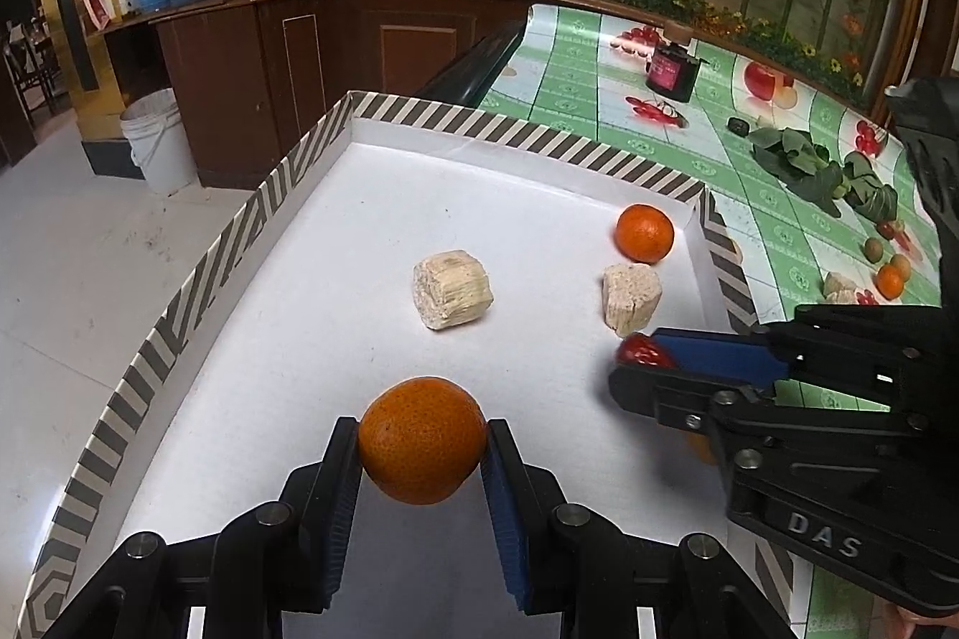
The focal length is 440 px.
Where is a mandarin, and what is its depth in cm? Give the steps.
Location: (421, 439)
Opposite edges: (376, 484), (467, 393)
Size in pixels = √((467 − 376)² + (484 − 393)²) = 129 px
Physical size ≈ 3.3 cm
Distance = focal length × physical size ÷ size in pixels = 440 × 3.3 ÷ 129 = 11.3 cm
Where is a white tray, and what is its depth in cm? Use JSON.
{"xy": [461, 204], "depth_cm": 23.0}
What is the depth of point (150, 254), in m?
1.324
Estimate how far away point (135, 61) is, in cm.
129.1
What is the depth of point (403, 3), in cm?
101.5
